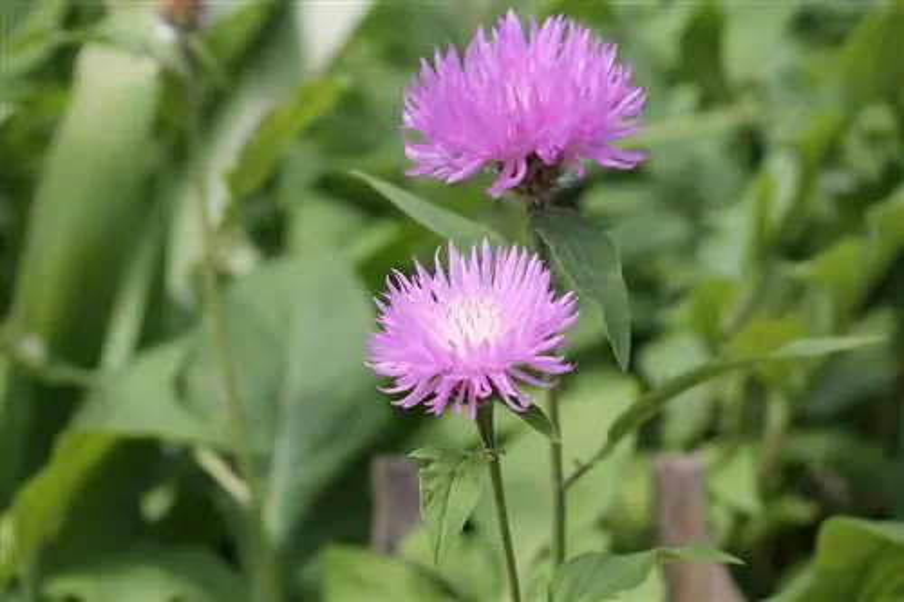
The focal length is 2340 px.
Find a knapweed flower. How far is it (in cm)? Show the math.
Location: (521, 107)
Edge pixels: (402, 123), (642, 91)
Span in pixels = √((642 - 402)² + (123 - 91)²) = 242 px
True span ≈ 5.1 cm
Depth = focal length × true span / span in pixels = 2340 × 5.1 / 242 = 49.3 cm
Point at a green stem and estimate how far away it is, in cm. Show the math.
Location: (223, 358)
Edge pixels: (179, 38), (266, 597)
Span in pixels = √((266 - 179)² + (597 - 38)²) = 566 px
True span ≈ 16.8 cm
Depth = focal length × true span / span in pixels = 2340 × 16.8 / 566 = 69.5 cm
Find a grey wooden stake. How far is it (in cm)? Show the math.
Location: (687, 532)
Edge pixels: (669, 454), (704, 601)
Span in pixels = √((704 - 669)² + (601 - 454)²) = 151 px
True span ≈ 4.3 cm
Depth = focal length × true span / span in pixels = 2340 × 4.3 / 151 = 66.6 cm
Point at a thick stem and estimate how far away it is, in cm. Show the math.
Location: (557, 461)
Edge pixels: (539, 237), (561, 563)
Span in pixels = √((561 - 539)² + (563 - 237)²) = 327 px
True span ≈ 7.5 cm
Depth = focal length × true span / span in pixels = 2340 × 7.5 / 327 = 53.7 cm
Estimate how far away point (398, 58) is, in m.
0.96
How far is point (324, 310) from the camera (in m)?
0.77
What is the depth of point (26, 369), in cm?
76.3
